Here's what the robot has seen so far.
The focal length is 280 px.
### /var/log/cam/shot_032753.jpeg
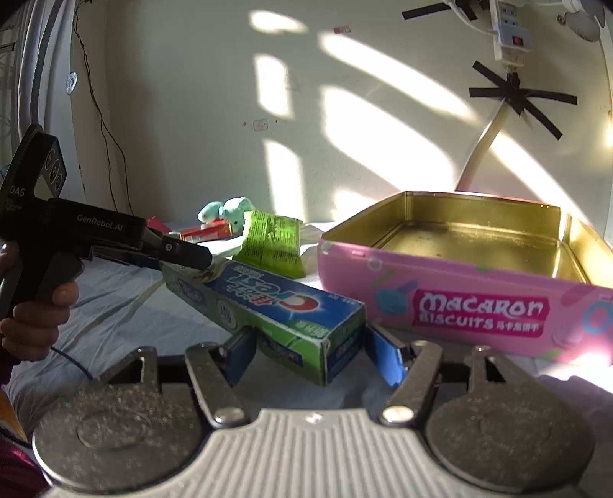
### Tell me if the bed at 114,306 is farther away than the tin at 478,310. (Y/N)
Y

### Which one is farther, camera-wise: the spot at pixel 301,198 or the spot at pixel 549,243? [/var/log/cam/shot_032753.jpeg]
the spot at pixel 301,198

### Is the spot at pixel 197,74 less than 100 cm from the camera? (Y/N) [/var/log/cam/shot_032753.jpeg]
Y

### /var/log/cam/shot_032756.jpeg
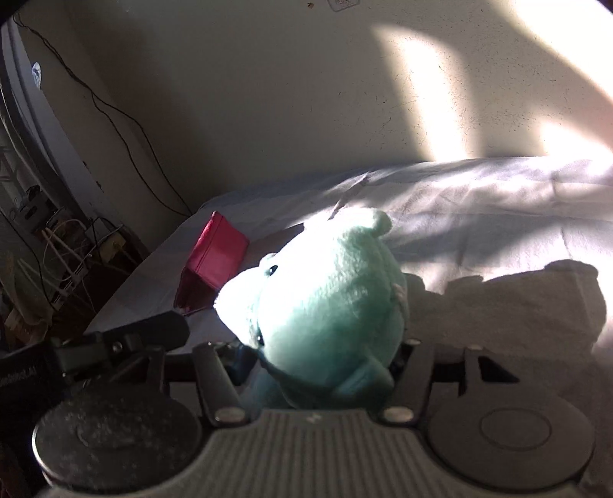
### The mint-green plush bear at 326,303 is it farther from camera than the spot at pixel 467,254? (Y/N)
N

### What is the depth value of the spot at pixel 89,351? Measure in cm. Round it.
9 cm

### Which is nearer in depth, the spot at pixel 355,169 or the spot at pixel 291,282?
the spot at pixel 291,282

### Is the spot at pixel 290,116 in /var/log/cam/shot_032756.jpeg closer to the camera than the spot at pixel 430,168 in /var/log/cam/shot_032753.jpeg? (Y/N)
Y

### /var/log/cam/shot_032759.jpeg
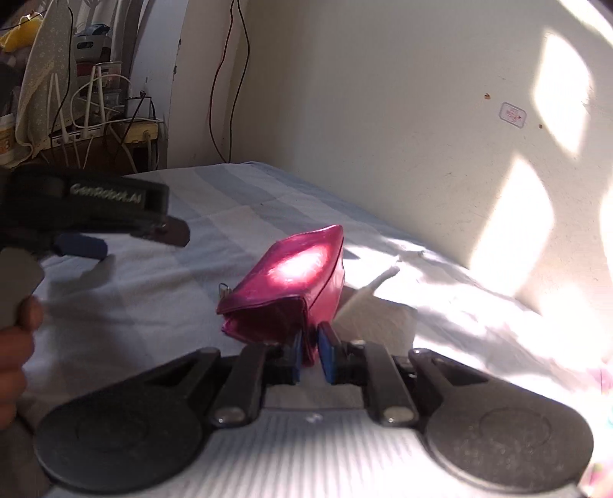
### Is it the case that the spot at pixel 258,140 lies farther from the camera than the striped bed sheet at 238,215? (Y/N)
Y

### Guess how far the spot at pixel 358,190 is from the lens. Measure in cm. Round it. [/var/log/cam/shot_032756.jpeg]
31 cm

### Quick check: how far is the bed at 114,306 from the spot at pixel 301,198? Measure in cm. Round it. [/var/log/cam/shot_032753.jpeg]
42 cm

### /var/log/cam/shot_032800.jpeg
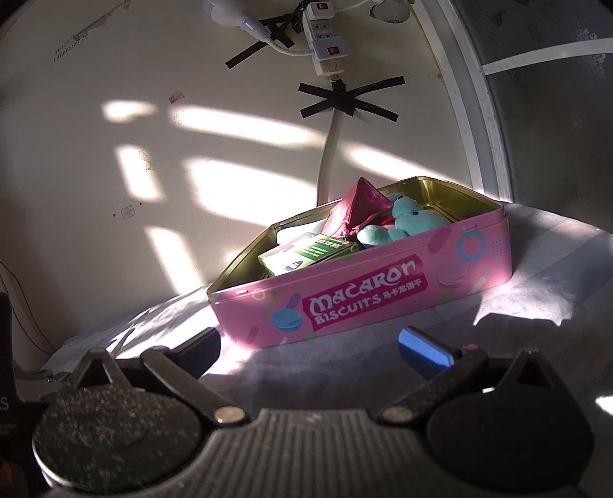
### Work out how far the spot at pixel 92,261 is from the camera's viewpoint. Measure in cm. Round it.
54 cm

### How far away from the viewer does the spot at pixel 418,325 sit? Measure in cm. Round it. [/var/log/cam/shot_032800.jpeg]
23 cm

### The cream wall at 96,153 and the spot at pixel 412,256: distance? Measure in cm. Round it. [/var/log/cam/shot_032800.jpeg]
66 cm

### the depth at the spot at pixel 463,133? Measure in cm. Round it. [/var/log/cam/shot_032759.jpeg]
30 cm

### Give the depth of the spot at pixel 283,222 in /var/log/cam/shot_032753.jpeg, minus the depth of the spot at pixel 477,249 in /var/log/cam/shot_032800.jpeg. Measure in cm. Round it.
19 cm

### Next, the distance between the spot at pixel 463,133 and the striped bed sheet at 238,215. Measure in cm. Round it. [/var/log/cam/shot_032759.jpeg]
30 cm

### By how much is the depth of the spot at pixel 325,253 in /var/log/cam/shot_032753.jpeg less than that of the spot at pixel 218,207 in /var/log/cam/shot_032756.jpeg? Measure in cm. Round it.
23 cm

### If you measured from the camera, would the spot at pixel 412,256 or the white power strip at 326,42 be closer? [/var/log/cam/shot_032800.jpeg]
the spot at pixel 412,256

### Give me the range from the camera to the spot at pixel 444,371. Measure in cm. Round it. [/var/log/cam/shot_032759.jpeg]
8 cm

